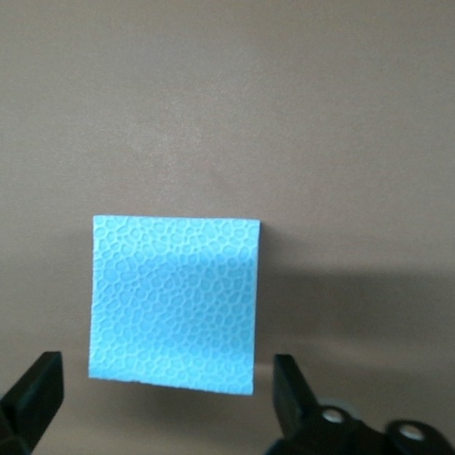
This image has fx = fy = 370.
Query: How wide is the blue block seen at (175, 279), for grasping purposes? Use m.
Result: About 0.058 metres, judging by the image.
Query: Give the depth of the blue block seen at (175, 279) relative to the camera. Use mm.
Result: I'd say 127 millimetres.
